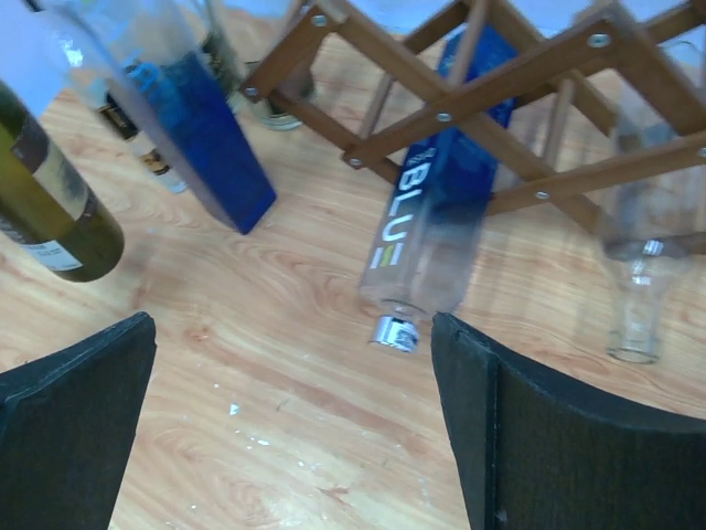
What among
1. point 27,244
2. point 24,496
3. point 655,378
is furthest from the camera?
point 655,378

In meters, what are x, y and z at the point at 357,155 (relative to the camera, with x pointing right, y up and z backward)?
(0.003, 0.093, -0.403)

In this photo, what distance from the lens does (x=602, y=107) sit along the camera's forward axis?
1.387 ft

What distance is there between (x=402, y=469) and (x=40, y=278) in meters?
0.451

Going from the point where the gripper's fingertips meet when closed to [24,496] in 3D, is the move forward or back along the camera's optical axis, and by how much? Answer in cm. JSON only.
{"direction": "back", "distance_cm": 7.1}

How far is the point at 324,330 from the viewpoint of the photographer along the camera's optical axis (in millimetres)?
442

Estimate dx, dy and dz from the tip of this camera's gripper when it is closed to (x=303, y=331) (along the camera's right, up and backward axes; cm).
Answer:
(-2.8, -4.4, -29.8)

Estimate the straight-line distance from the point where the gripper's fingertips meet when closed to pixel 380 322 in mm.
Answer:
211

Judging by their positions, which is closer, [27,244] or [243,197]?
[27,244]

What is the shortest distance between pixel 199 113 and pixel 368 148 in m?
0.139

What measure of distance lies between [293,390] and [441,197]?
0.211 meters

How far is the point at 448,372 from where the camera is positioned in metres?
0.134

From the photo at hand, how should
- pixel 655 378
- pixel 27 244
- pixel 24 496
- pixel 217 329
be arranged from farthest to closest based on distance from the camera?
pixel 217 329
pixel 655 378
pixel 27 244
pixel 24 496

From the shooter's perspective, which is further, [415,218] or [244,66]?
[244,66]

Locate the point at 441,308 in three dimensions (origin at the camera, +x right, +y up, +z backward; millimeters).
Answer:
(63, -31, -351)

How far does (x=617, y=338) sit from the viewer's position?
332mm

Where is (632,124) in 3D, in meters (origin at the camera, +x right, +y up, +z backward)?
(0.225, 0.114, -0.402)

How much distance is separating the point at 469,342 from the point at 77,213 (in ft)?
1.137

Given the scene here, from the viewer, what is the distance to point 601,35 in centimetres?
24.5

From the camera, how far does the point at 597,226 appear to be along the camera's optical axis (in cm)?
38.9

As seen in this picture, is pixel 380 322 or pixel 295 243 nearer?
pixel 380 322

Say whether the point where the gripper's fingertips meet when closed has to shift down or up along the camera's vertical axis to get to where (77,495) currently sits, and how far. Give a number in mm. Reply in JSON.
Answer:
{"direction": "down", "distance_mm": 30}

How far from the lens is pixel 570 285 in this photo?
427mm

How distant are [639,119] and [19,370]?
445mm

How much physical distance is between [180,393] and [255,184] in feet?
0.705

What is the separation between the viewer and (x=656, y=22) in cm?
35.4

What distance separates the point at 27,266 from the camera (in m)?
0.531
